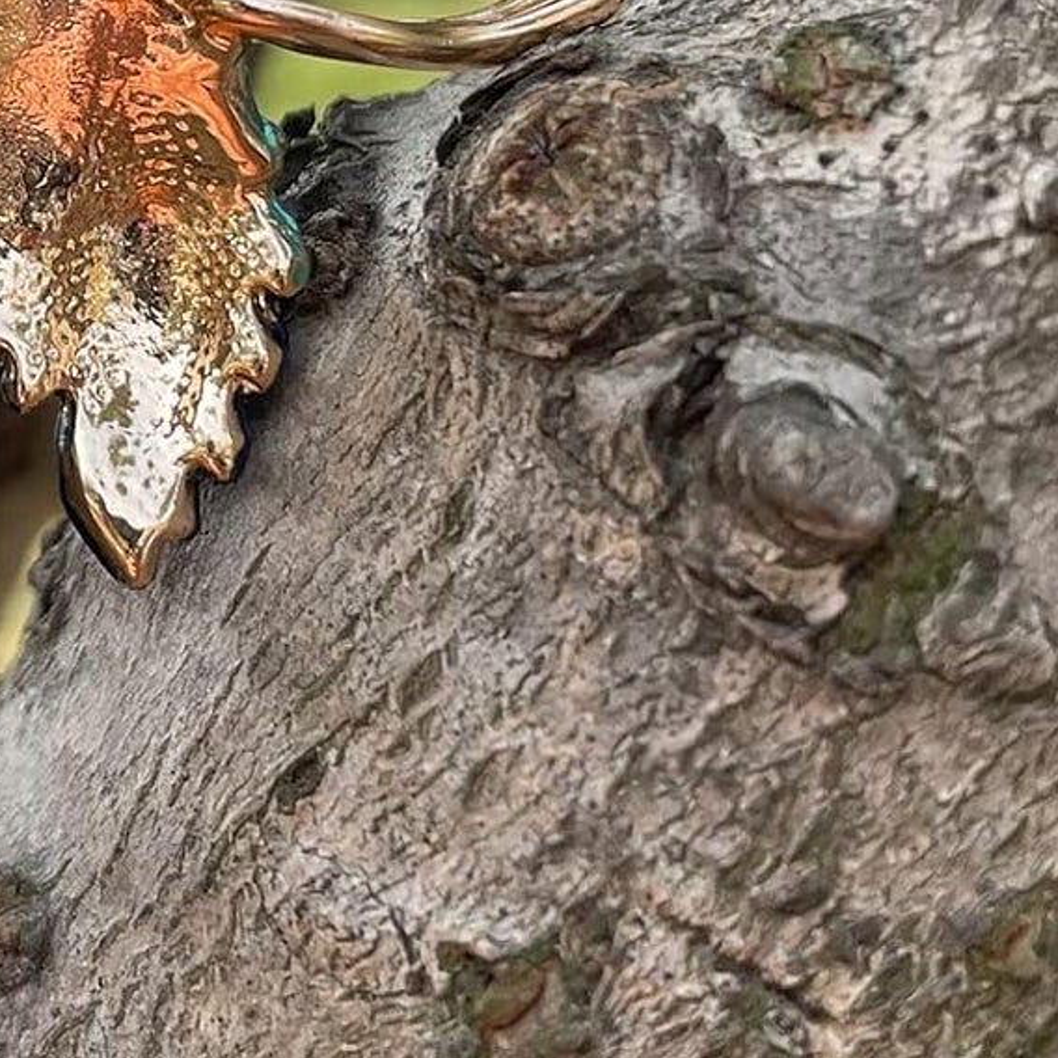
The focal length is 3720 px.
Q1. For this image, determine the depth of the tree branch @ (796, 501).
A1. about 0.133 m

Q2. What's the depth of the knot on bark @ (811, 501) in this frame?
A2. about 0.133 m

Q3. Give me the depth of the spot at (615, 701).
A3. about 0.138 m

